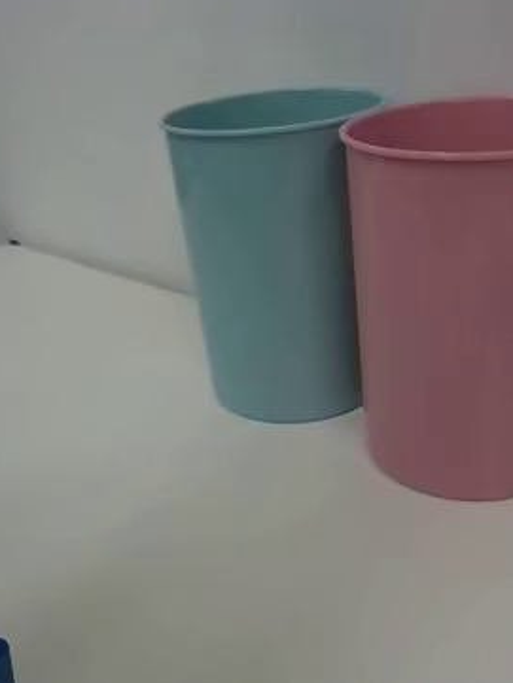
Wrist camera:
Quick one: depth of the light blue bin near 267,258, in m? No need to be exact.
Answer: 0.53 meters.
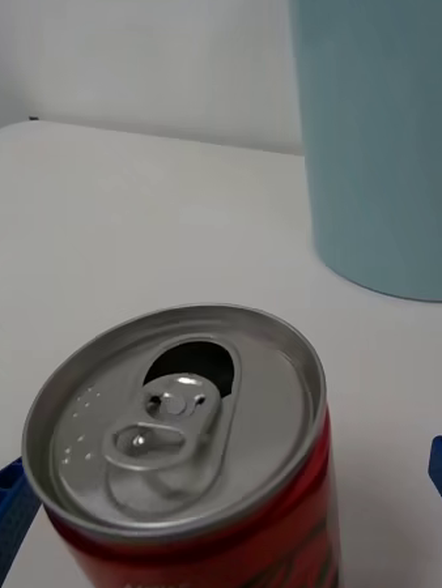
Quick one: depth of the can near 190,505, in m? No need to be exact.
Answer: 0.07 meters.
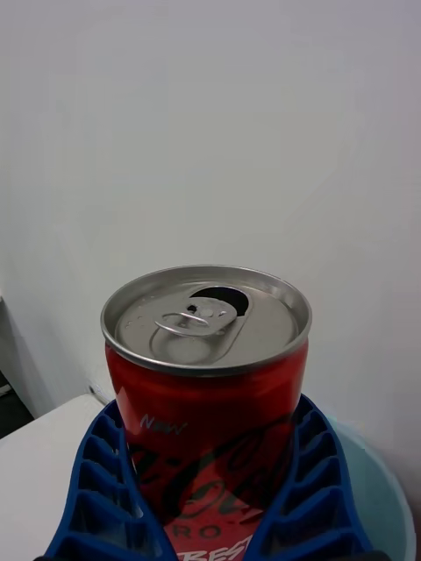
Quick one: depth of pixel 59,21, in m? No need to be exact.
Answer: 0.38 meters.
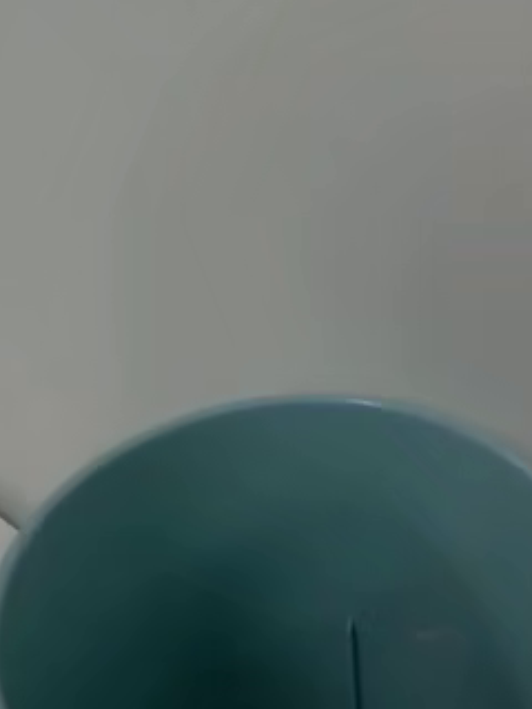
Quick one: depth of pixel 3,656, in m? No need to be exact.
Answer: 0.24 meters.
